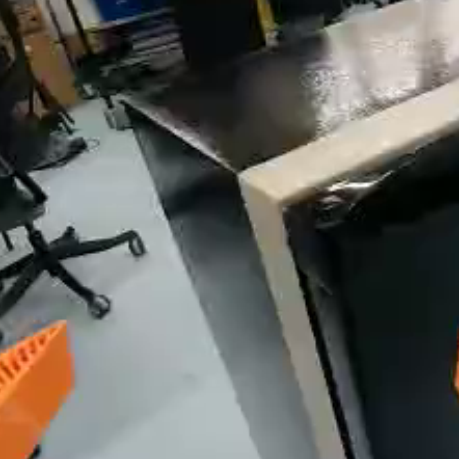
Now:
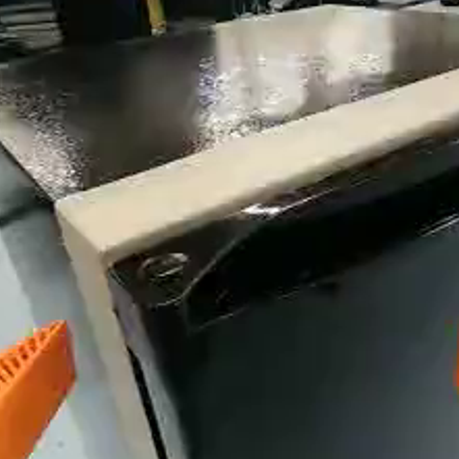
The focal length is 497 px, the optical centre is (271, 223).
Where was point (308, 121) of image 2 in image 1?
[423, 97]
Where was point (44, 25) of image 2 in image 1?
[169, 46]
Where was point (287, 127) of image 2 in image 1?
[406, 104]
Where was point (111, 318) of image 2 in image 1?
[284, 253]
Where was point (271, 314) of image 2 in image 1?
[403, 238]
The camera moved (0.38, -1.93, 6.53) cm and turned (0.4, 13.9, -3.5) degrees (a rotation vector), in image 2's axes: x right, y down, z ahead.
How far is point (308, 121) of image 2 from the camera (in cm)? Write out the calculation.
Match in image 1: (423, 97)
Lens distortion: small
Without the rotation = (423, 97) rotated by (-0.4, -13.9, 3.5) degrees = (305, 112)
Shift in y = 112 − 121 = -9 px, too small to triangulate
Depth ≈ 24.5 cm
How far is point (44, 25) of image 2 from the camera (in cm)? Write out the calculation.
Match in image 1: (169, 46)
Lens distortion: small
Without the rotation = (169, 46) rotated by (-0.4, -13.9, 3.5) degrees = (47, 25)
Shift in x = 47 − 44 = 3 px, too small to triangulate
Depth ≈ 425.5 cm
